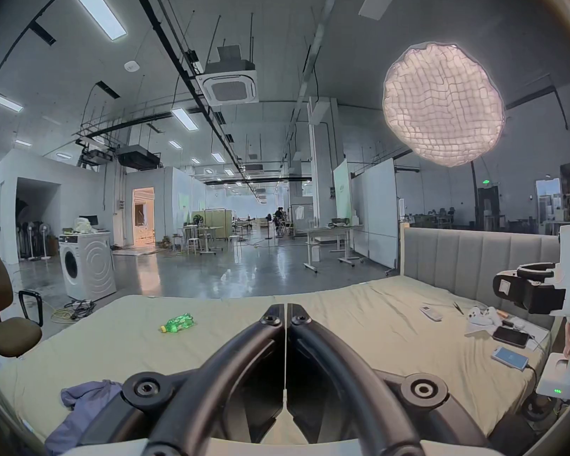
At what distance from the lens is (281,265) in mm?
4068

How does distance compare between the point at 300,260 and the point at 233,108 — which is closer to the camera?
the point at 300,260

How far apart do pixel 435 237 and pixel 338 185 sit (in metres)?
3.93

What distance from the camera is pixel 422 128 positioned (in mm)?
1050

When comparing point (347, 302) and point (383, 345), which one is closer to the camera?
point (383, 345)

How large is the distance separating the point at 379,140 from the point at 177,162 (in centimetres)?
887.1

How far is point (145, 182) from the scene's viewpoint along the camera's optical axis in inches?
250.19

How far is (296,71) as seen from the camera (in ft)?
15.61

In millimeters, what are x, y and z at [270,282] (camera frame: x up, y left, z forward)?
(-839, 217, 3002)

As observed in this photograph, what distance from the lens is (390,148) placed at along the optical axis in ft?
26.61

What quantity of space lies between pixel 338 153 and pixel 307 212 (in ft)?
8.56

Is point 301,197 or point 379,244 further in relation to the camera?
point 301,197

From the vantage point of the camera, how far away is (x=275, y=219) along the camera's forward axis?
25.479 ft

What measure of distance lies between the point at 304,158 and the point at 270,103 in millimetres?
2587

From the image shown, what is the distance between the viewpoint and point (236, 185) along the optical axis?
7.77m

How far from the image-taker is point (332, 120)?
20.942ft

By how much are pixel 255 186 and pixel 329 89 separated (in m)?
4.67

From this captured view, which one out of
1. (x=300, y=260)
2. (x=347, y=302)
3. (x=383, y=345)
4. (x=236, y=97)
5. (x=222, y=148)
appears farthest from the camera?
(x=222, y=148)

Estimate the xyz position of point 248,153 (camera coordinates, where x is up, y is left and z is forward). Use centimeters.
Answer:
(332.3, 164.6, 852.5)

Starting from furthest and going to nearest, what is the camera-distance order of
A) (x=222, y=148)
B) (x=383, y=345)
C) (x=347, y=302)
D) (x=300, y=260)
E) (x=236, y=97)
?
(x=222, y=148), (x=300, y=260), (x=236, y=97), (x=347, y=302), (x=383, y=345)

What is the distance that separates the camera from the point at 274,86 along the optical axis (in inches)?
215.47

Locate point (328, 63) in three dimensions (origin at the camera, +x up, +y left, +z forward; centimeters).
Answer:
(464.3, -123.9, 433.8)

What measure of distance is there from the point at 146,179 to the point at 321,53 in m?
7.32
